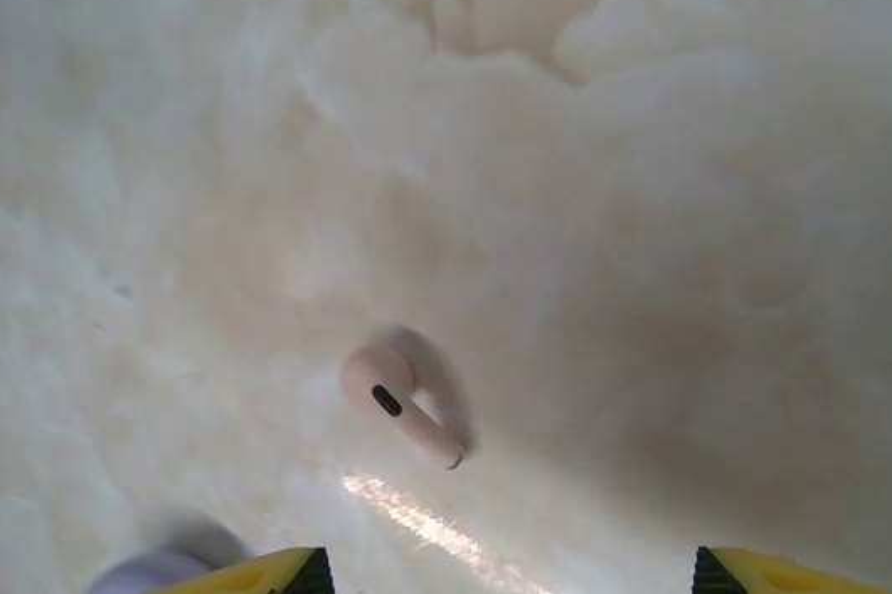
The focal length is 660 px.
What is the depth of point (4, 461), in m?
0.199
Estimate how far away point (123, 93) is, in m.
0.180
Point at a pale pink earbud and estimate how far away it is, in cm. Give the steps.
Pixel: (377, 374)
Edge pixels: (351, 355), (458, 462)
Apparent size = √((458 - 351)² + (462 - 355)²) = 151 px
True size ≈ 3.4 cm
Distance = focal length × true size / apparent size = 660 × 3.4 / 151 = 14.9 cm
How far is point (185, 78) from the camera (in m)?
0.172
